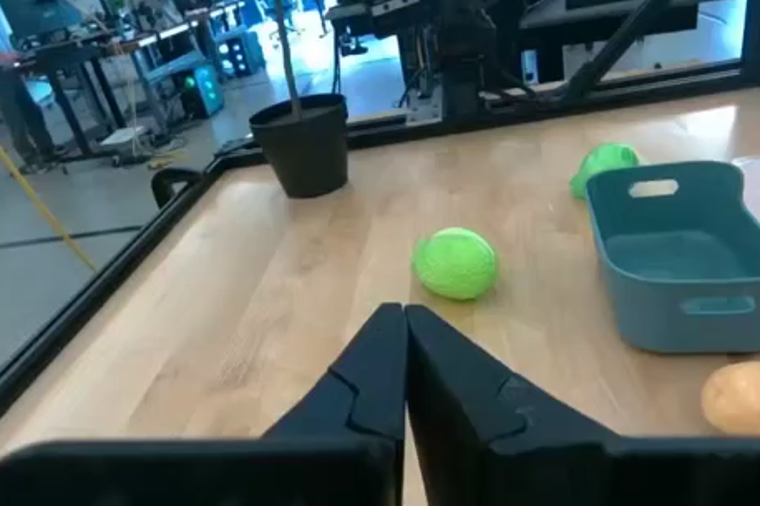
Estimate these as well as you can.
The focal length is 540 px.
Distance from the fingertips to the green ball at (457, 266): 28.9 cm.
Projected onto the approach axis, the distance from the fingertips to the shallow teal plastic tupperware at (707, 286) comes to 15.9 cm.
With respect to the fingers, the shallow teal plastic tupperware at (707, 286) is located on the right.
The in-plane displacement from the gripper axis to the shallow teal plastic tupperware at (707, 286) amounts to 17.2 cm to the right and 6.3 cm down.
